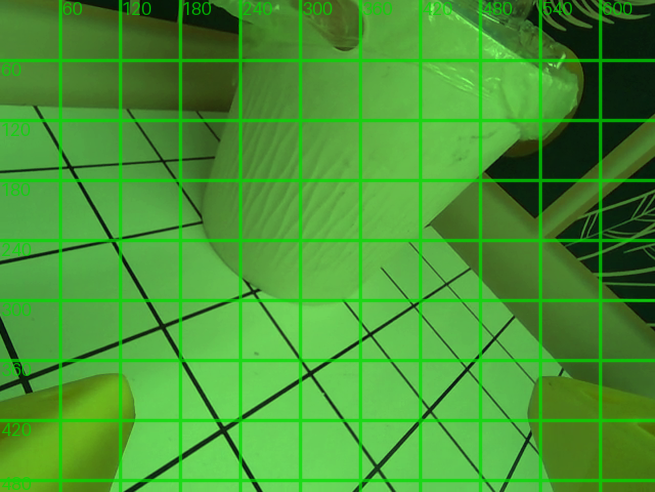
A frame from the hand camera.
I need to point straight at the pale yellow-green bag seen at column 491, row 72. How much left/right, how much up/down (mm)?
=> 103 mm to the right; 59 mm up
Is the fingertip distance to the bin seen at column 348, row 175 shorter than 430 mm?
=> Yes
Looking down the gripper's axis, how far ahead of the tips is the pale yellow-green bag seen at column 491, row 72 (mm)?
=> Around 211 mm
